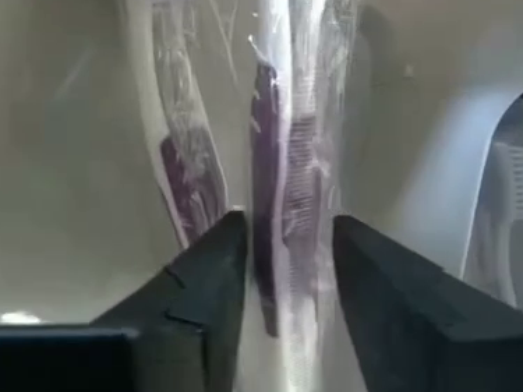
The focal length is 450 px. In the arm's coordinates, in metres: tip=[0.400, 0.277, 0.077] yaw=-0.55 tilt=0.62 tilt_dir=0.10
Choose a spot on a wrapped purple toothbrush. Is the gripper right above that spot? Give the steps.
Wrapped purple toothbrush: at (271, 157)
Where the gripper would land: (291, 232)
Error right in the picture ~ -0.012 m
Error up in the picture ~ 0.018 m
Picture right, in the arm's axes = (cos(yaw), sin(yaw)) = (cos(-0.55), sin(-0.55)) = (0.853, -0.523)
Picture up, in the arm's axes = (-sin(yaw), cos(yaw)) = (0.523, 0.853)
Move = error right * picture right + error up * picture up = -0.012 * (0.853, -0.523) + 0.018 * (0.523, 0.853) = (-0.001, 0.022) m
New position = tip + move = (0.400, 0.277) + (-0.001, 0.022) = (0.399, 0.299) m
Distance to move = sqrt((-0.001)**2 + 0.022**2) = 0.022 m
Lined up (within 0.02 m)? 0.022 >= 0.02, so no
